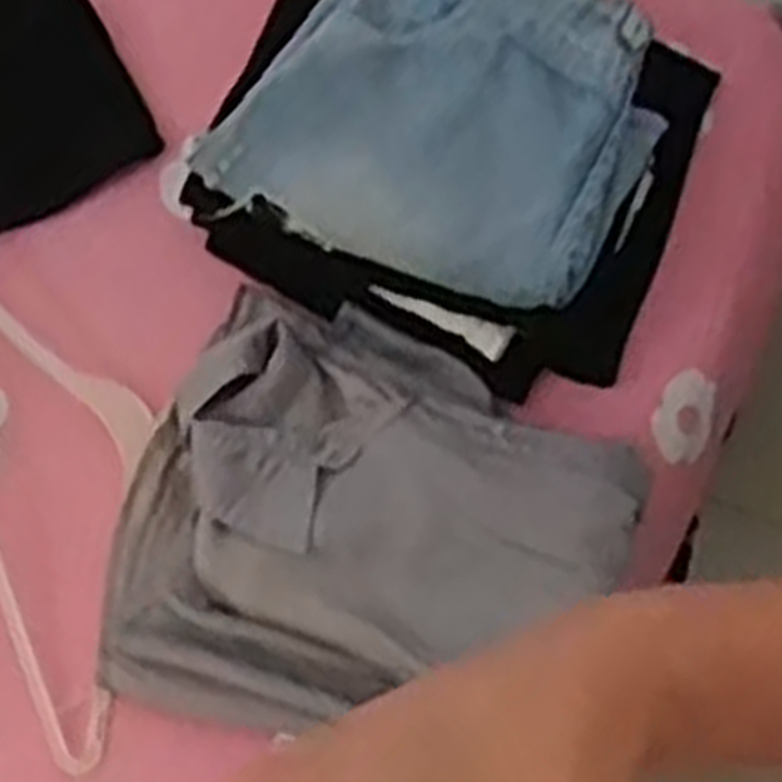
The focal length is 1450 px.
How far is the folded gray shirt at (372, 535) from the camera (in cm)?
94.0
